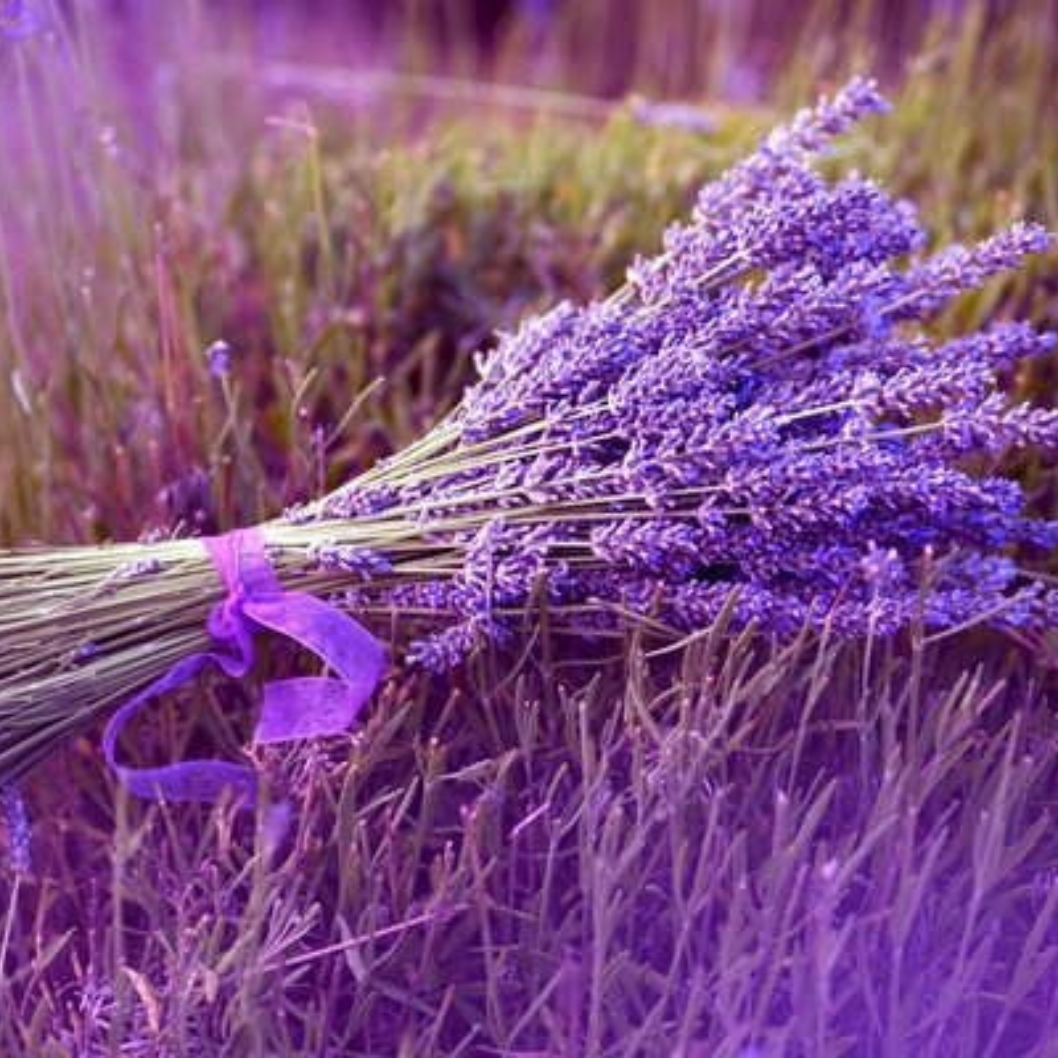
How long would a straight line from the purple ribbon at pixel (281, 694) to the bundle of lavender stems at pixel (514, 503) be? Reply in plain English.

Straight-line distance, the purple ribbon at pixel (281, 694) to the bundle of lavender stems at pixel (514, 503): 9.2 cm.

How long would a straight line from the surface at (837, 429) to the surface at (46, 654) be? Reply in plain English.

Straight-line distance, the surface at (837, 429) to the surface at (46, 654): 24.9 cm.

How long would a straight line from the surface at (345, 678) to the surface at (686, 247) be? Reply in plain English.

Straight-line distance, the surface at (345, 678) to the surface at (686, 247): 17.9 cm.

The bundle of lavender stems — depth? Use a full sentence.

Relative to the camera, the bundle of lavender stems sits at a depth of 73.6 cm.

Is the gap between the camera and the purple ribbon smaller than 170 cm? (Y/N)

Y

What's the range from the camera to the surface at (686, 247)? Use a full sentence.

From the viewpoint of this photo, the surface at (686, 247) is 76.4 cm away.

